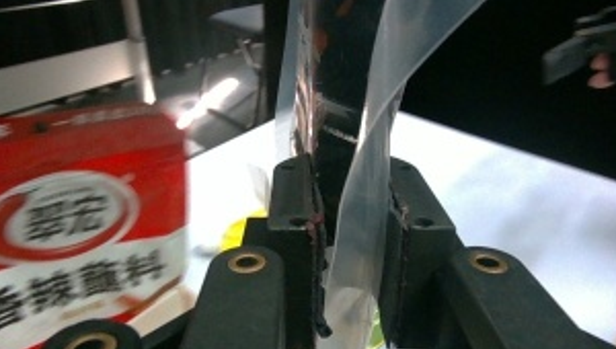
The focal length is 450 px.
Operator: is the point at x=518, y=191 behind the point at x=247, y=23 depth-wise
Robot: no
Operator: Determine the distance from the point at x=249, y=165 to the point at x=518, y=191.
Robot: 340 mm
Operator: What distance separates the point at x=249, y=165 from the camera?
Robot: 586 mm
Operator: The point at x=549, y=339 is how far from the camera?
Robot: 55 mm
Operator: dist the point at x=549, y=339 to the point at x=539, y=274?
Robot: 436 mm
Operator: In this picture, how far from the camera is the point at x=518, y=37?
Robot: 794 mm
